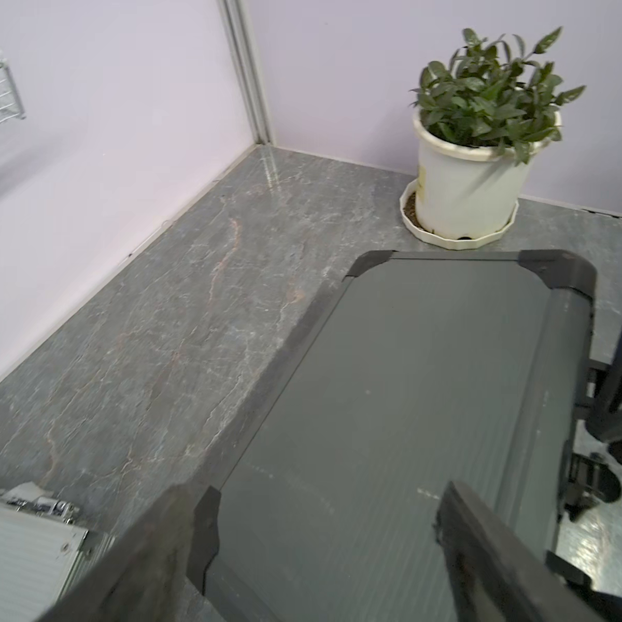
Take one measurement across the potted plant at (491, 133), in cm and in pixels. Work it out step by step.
Physical span ≈ 13.7 cm
Opposite edges: (416, 98), (535, 154)
Span in the image = √((535 − 416)² + (154 − 98)²) = 132 px
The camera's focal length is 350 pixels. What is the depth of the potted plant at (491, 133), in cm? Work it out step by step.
Depth = focal length × physical span / span in the image = 350 × 13.7 / 132 = 36.3 cm
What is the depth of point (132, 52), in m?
0.535
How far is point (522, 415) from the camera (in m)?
0.208
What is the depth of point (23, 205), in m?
0.479
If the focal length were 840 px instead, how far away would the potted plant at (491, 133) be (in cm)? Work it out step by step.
Depth = focal length × physical span / span in the image = 840 × 13.7 / 132 = 87.2 cm
